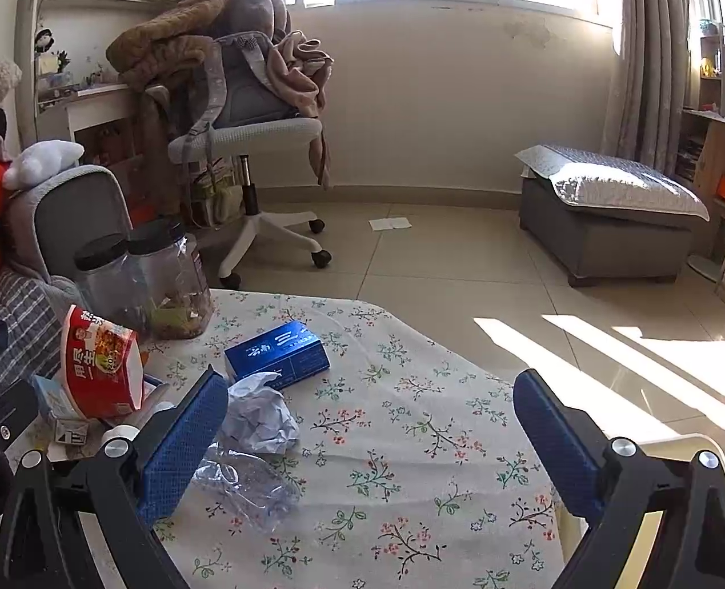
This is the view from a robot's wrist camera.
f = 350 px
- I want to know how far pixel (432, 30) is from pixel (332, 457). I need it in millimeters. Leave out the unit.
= 1694
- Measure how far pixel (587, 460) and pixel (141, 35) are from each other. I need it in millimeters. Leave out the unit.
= 1271
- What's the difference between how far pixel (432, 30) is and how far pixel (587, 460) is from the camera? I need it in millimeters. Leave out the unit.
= 1198
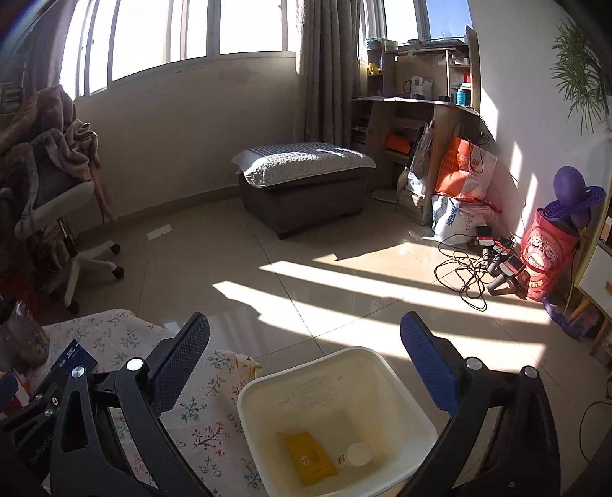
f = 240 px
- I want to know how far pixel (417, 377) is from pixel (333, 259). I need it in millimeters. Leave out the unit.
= 588
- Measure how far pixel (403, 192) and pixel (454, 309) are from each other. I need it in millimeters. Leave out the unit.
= 825
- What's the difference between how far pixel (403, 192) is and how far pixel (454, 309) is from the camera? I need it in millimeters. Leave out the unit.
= 611
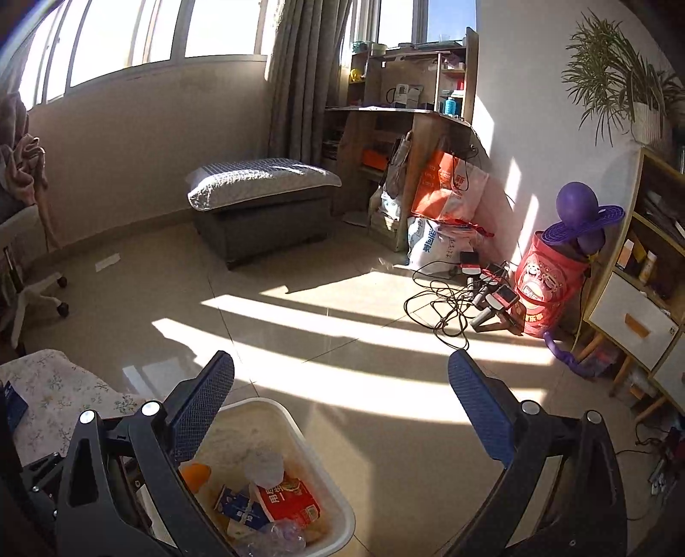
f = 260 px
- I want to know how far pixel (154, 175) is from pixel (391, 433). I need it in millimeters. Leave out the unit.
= 1720
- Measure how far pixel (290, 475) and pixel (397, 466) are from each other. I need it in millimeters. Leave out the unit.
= 233
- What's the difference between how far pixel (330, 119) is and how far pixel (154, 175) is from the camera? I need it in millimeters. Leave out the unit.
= 260
